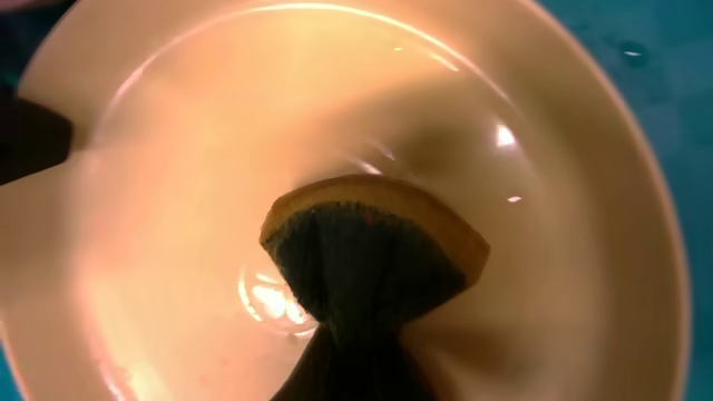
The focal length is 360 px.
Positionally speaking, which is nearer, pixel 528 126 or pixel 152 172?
pixel 528 126

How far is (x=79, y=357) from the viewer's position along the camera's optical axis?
4.82 inches

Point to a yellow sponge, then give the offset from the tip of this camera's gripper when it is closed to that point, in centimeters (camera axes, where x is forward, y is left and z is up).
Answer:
(373, 245), offset (-0.7, -0.5, 2.4)

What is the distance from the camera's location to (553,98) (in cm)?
8.6

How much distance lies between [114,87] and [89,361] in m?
0.093

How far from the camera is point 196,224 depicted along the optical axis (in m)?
0.113

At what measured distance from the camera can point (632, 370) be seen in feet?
0.288

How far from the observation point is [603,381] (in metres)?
0.091

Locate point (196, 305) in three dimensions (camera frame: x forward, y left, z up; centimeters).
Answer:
(11.6, 5.1, -3.5)

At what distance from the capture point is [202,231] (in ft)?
0.371

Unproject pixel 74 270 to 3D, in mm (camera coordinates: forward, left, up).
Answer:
(122, 95, -24)

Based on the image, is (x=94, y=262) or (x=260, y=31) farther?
(x=94, y=262)

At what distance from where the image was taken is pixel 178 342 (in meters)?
0.120

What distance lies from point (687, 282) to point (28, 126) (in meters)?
0.178

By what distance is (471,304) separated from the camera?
9.8 centimetres

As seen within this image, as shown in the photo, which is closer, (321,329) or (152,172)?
(321,329)

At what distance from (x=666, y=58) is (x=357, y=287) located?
0.299 ft
